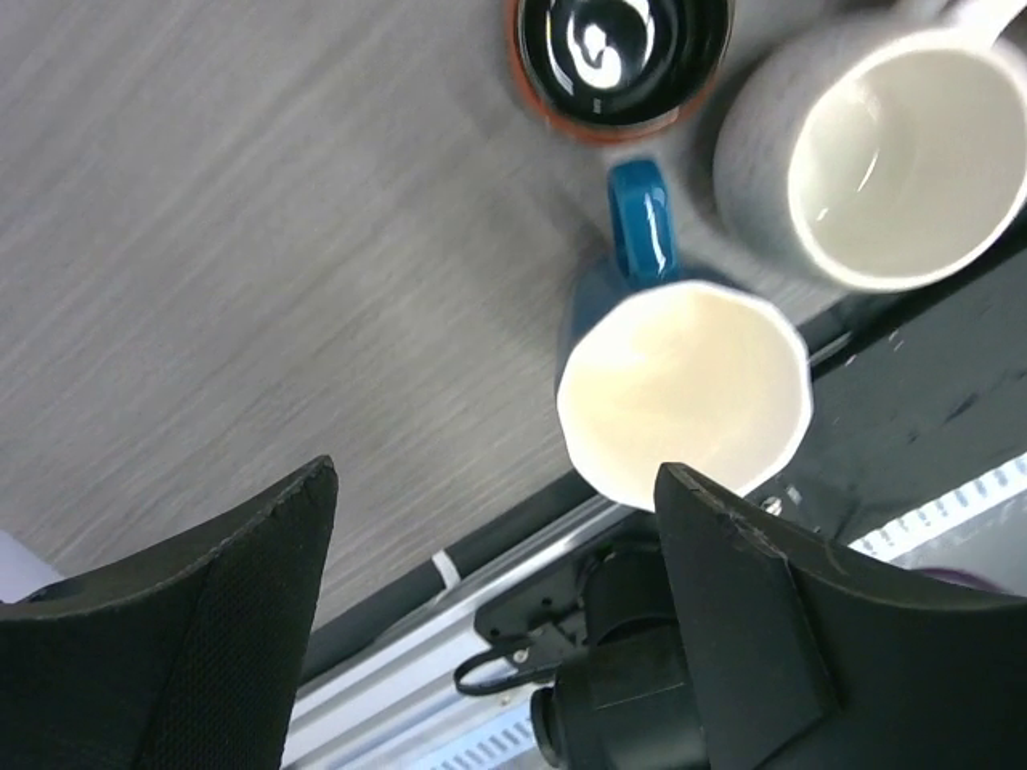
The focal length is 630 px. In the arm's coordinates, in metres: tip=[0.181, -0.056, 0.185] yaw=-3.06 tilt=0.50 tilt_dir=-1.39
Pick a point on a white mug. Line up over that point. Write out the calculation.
White mug: at (872, 159)
Where the gripper would land: (523, 296)
Gap right in the image ≈ 0.151 m
Gap up in the image ≈ 0.065 m
Image right, in the arm's axes = (cos(yaw), sin(yaw)) = (cos(-3.06), sin(-3.06)) = (-0.997, -0.082)
Image up, in the arm's axes = (-sin(yaw), cos(yaw)) = (0.082, -0.997)
Move = gap right · image right + gap up · image up = 0.151 · (-0.997, -0.082) + 0.065 · (0.082, -0.997) = (-0.145, -0.077) m
Goal = tip + move = (0.181, -0.056) + (-0.145, -0.077) = (0.036, -0.133) m
Distance to move = √((-0.145)² + (-0.077)²) = 0.164 m
Already lined up (within 0.02 m)? 0.164 ≥ 0.02, so no
